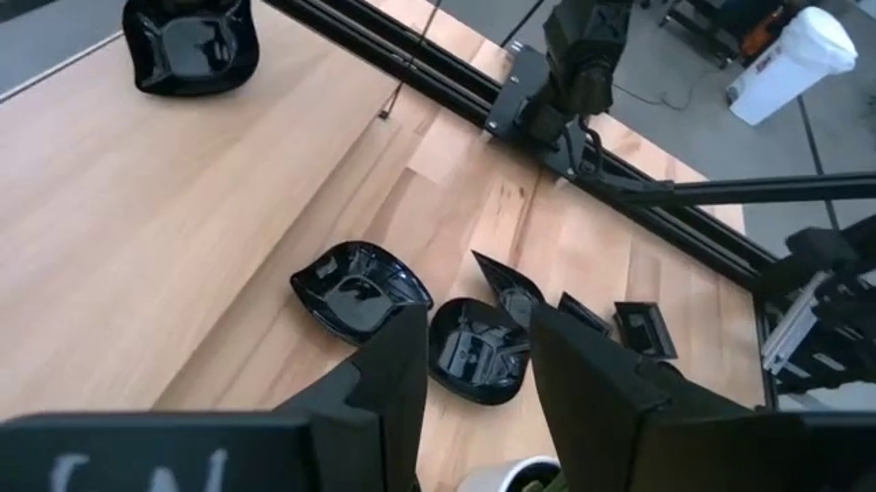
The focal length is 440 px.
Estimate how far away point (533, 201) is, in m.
0.505
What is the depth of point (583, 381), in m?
0.076
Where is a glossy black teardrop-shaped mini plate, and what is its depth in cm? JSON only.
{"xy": [357, 286], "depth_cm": 34.1}
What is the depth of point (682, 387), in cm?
6.5
